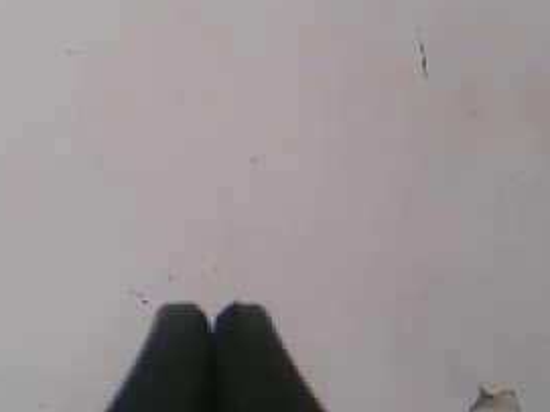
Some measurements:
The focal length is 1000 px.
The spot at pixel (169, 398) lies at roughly 9.4 centimetres from the camera.
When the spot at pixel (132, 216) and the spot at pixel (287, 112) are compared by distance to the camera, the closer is the spot at pixel (132, 216).
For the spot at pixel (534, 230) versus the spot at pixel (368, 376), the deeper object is the spot at pixel (534, 230).
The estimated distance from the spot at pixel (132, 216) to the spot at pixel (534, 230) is 18.0 centimetres.
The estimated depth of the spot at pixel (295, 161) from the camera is 46.0 centimetres.
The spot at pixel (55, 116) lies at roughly 44.9 centimetres from the camera.
